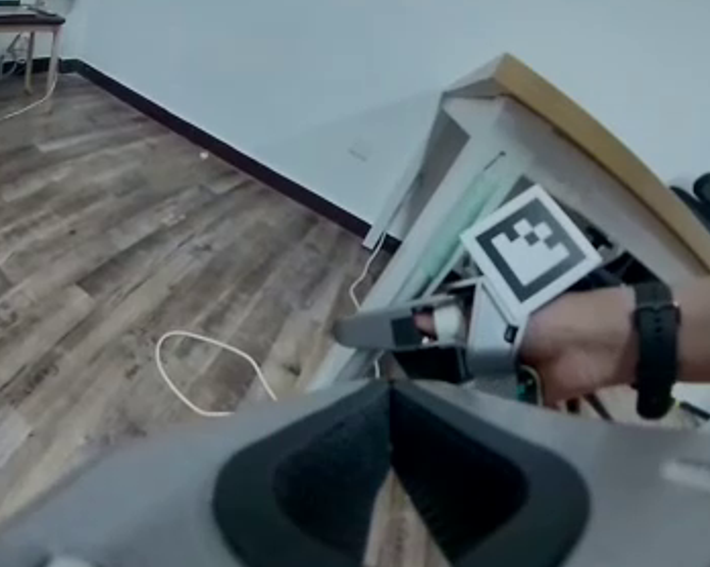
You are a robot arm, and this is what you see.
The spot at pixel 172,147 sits 1183 mm from the camera.
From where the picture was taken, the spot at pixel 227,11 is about 935 mm away.
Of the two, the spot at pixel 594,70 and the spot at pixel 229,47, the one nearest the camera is the spot at pixel 594,70.
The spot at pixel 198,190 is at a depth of 1080 mm.
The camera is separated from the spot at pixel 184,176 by 1090 mm.
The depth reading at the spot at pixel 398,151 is 1145 mm.
